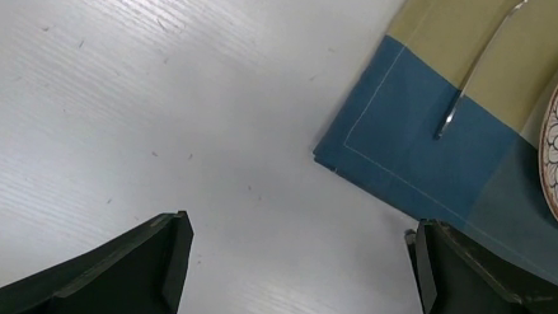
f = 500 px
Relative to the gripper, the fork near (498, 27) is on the right.
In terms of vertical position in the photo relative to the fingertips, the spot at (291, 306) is further down.
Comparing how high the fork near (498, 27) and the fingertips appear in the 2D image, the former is higher.
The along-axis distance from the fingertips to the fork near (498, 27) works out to 11in.
